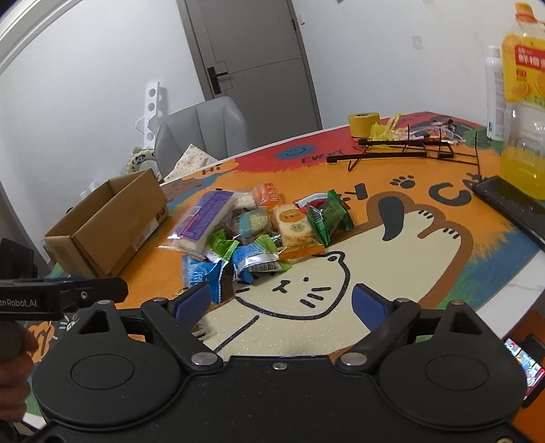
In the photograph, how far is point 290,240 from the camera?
10.72 inches

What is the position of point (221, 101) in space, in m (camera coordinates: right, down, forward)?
(-0.275, -0.585, 1.083)

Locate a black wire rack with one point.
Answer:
(402, 150)

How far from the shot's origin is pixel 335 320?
20.2 cm

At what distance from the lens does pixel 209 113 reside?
109.4cm

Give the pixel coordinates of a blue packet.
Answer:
(201, 276)

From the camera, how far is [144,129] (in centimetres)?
168.4

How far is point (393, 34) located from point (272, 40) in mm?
1247

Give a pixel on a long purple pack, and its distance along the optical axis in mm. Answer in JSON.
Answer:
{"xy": [204, 215], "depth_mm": 300}

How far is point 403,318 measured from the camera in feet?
0.246

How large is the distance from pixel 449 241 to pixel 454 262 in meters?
0.033

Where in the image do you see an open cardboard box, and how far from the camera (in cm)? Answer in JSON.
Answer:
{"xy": [109, 222], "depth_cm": 31.5}

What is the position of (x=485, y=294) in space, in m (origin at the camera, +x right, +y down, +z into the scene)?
(0.187, 0.063, 0.169)

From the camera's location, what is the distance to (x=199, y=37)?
4.926 ft

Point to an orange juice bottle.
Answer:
(524, 102)

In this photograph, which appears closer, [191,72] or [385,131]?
[385,131]

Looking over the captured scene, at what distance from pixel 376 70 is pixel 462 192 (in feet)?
3.213

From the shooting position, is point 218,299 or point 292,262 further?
point 292,262

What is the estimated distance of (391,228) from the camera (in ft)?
0.913

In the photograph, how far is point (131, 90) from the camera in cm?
157.0

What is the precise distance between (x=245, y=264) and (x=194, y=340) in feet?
0.619

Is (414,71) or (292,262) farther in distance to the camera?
(414,71)
